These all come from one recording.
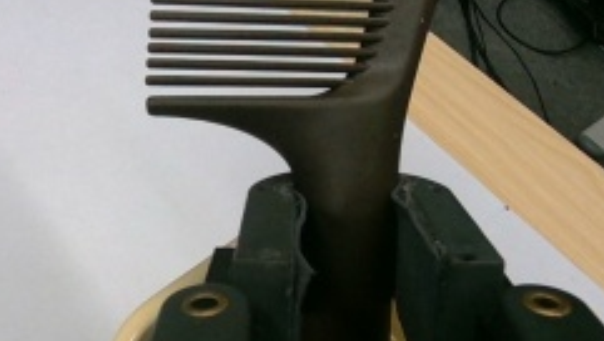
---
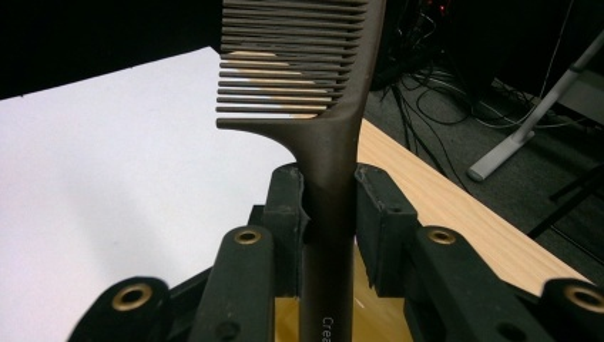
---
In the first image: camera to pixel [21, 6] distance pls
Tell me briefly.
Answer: About 31.8 centimeters from the camera.
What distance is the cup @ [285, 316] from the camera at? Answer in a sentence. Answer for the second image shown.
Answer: I'd estimate 21.3 centimeters.
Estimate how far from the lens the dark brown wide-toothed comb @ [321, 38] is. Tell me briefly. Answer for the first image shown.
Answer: 9.0 centimeters.
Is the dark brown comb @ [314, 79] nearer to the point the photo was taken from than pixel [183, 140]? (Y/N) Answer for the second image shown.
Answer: Y
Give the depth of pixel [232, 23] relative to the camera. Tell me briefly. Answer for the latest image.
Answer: Maybe 8.7 centimeters.
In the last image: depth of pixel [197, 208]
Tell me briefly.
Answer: Looks like 28.4 centimeters.
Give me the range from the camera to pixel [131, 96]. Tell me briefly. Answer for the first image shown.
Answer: 28.8 centimeters.
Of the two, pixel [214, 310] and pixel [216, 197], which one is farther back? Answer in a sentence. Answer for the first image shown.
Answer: Pixel [216, 197] is more distant.
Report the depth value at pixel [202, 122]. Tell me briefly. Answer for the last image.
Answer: Maybe 36.3 centimeters.
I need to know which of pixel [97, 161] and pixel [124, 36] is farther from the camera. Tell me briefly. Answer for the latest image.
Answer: Pixel [124, 36], I'd say.
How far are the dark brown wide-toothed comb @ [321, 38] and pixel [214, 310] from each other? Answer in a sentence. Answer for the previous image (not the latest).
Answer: The distance is about 4.8 centimeters.
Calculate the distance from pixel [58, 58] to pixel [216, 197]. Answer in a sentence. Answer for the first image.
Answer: My estimate is 12.4 centimeters.
